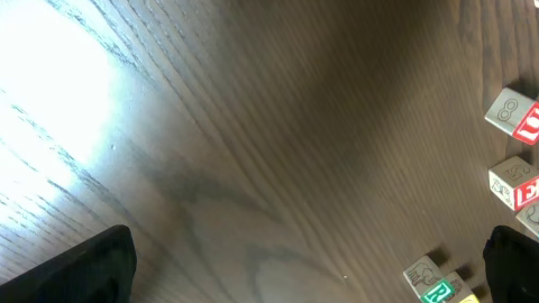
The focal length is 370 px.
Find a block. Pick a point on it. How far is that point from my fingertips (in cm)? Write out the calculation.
Where the fingertips would meet: pixel (303, 247), depth ≈ 9.5 cm
Block: pixel (518, 113), depth ≈ 27.4 cm
Forward = object depth - fingertip depth = 27.4 - 9.5 = 17.9 cm
Right of the fingertips ≈ 16.1 cm
Down from the fingertips ≈ -3.7 cm
Total distance = √(forward² + right² + down²) = √(17.9² + 16.1² + (-3.7)²) = 24.4 cm
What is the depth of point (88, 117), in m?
0.206
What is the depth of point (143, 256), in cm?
26.2
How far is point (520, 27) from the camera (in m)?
0.269
